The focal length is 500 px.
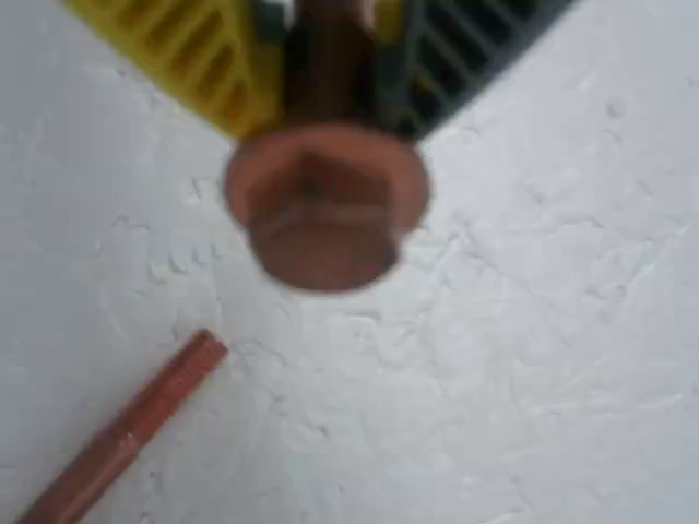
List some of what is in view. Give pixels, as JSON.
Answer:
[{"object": "held bolt", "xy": [324, 201]}]

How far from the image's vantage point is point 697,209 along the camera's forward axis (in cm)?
21.2

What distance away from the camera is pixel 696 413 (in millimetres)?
207

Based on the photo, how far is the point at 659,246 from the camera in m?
0.21
